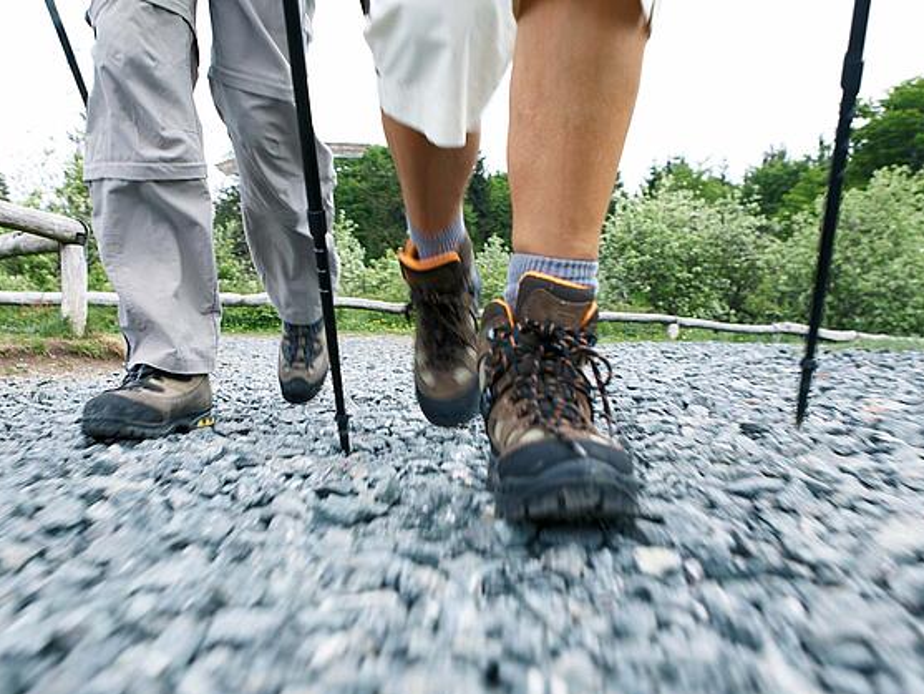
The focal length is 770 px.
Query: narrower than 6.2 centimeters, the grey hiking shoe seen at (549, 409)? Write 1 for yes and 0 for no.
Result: 0
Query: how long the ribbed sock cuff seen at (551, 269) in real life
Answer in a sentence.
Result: At full length, the ribbed sock cuff seen at (551, 269) measures close to 8.0 centimeters.
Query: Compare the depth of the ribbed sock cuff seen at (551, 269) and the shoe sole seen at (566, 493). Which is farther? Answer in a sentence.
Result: When the ribbed sock cuff seen at (551, 269) and the shoe sole seen at (566, 493) are compared by camera distance, the farther is the ribbed sock cuff.
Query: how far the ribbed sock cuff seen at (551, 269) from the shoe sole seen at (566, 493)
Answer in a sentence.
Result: The direct distance between the ribbed sock cuff seen at (551, 269) and the shoe sole seen at (566, 493) works out to 21.0 centimeters.
